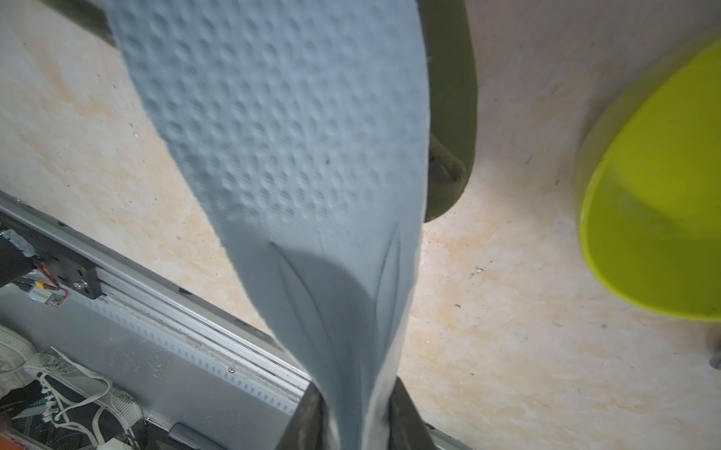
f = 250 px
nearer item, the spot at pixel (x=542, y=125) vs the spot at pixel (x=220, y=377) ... the spot at pixel (x=542, y=125)
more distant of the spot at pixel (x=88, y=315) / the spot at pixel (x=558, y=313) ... the spot at pixel (x=88, y=315)
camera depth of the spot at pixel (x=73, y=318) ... 42 cm
